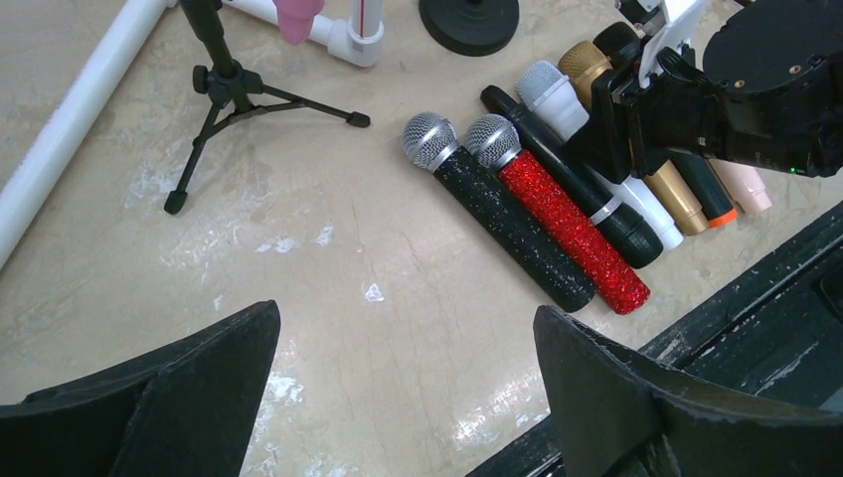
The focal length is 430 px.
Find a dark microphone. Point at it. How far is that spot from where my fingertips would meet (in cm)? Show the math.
Where the fingertips would meet: at (405, 311), depth ≈ 14.8 cm
Dark microphone: at (434, 151), depth ≈ 38.3 cm
Forward = object depth − fingertip depth = 38.3 − 14.8 = 23.5 cm
Right of the fingertips ≈ 1.4 cm
Down from the fingertips ≈ -10.4 cm
Total distance = √(forward² + right² + down²) = √(23.5² + 1.4² + (-10.4)²) = 25.7 cm
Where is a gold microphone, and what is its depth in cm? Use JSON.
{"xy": [584, 64], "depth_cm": 43.2}
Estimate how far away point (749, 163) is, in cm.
29.2
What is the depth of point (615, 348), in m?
0.102
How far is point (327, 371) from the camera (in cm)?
37.2
